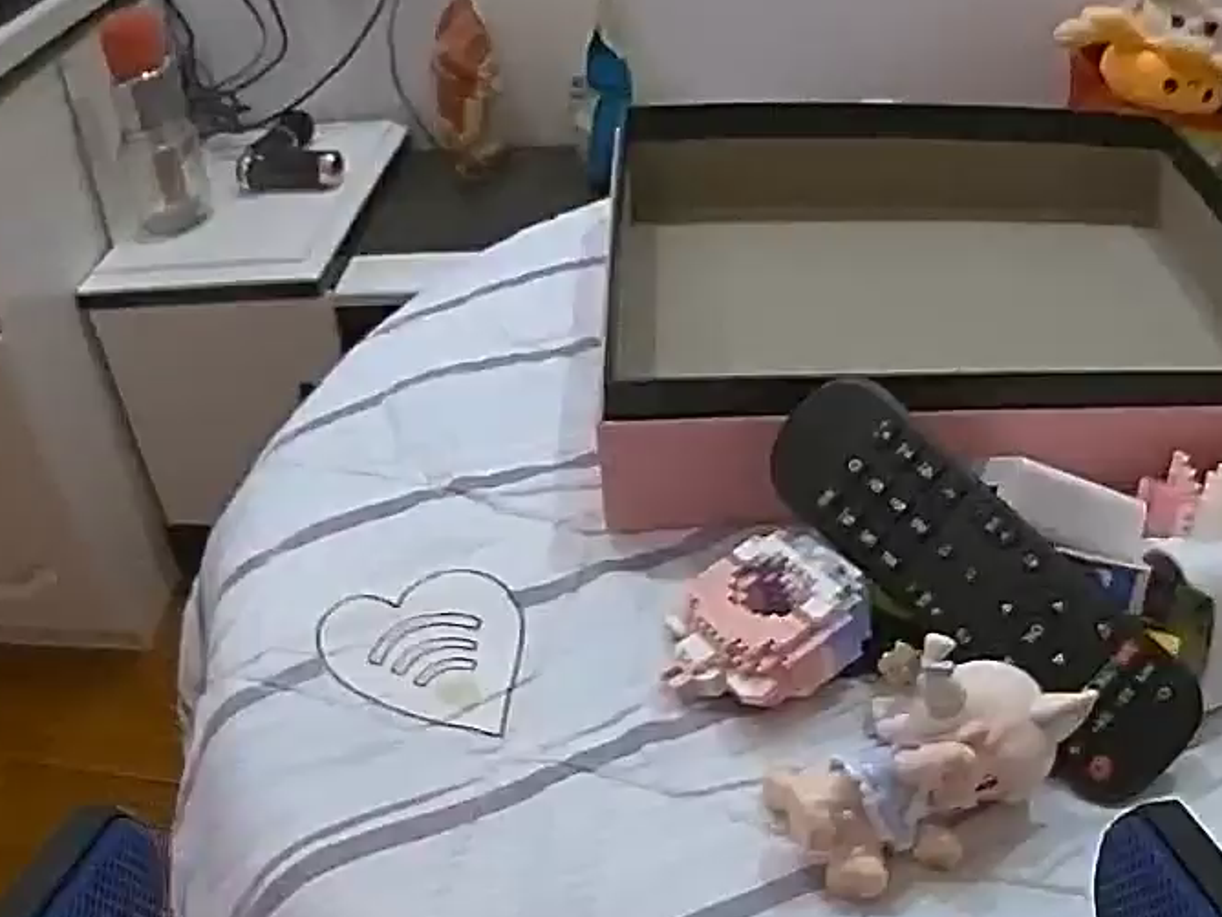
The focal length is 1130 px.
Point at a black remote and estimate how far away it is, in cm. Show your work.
Location: (853, 467)
Edges: (941, 628), (1037, 532)
Apparent span = sqrt((1037 - 941)^2 + (628 - 532)^2) = 136 px
True span ≈ 3.9 cm
Distance = focal length * true span / apparent span = 1130 * 3.9 / 136 = 32.4 cm
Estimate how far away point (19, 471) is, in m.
1.115
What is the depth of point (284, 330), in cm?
115.1
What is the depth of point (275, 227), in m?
1.177
